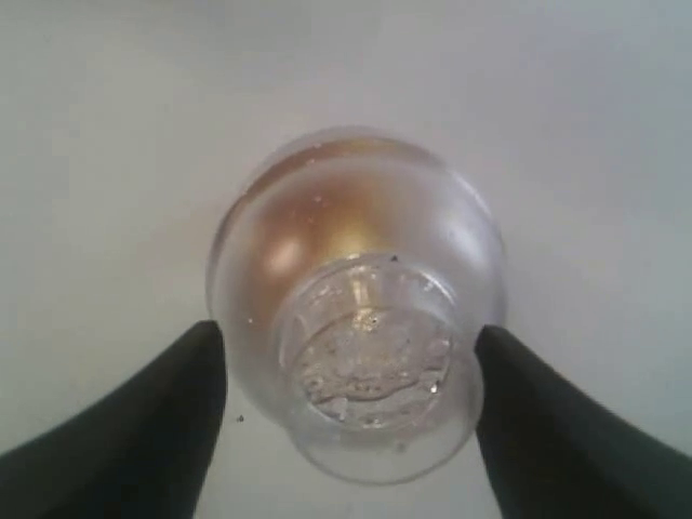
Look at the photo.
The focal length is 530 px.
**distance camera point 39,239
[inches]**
11.1

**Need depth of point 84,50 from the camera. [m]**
0.279

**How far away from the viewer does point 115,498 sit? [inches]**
2.6

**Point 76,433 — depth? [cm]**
7.4

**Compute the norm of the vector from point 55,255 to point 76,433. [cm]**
24.0

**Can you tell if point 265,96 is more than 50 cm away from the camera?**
no

